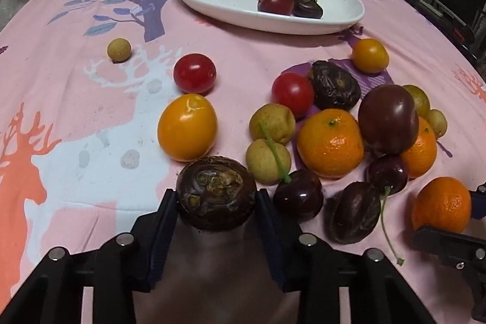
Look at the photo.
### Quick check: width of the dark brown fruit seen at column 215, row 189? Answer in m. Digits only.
0.039

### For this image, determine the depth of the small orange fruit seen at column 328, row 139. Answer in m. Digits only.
0.117

